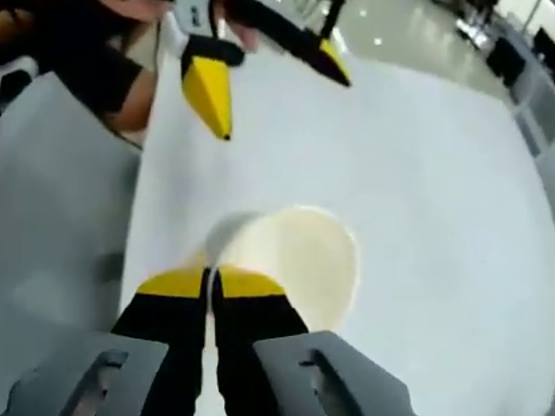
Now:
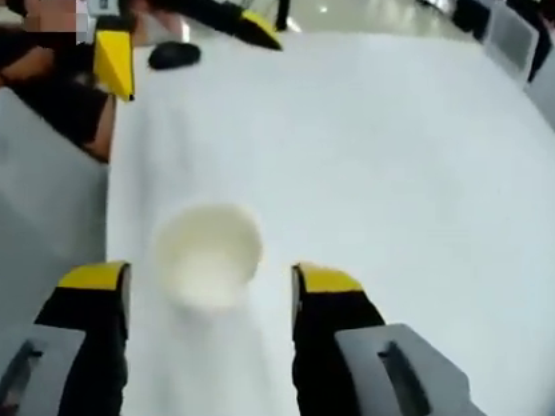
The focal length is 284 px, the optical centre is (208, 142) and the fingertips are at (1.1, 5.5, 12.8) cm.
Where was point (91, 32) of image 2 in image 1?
[180, 49]
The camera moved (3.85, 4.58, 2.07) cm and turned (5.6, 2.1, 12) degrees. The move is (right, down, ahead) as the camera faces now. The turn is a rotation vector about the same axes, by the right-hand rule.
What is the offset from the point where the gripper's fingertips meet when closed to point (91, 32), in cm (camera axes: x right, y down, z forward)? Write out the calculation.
Match in image 1: (180, 49)
Lens distortion: too large to triangulate
Estimated depth: about 17.1 cm
Right of the camera: about -7.9 cm
Down from the camera: about -7.5 cm
From the fingertips = (right, down, depth) - fingertips = (-7.9, -7.5, 17.1) - (1.1, 5.5, 12.8) = (-9.0, -13.0, 4.3) cm
Between the fingers? no
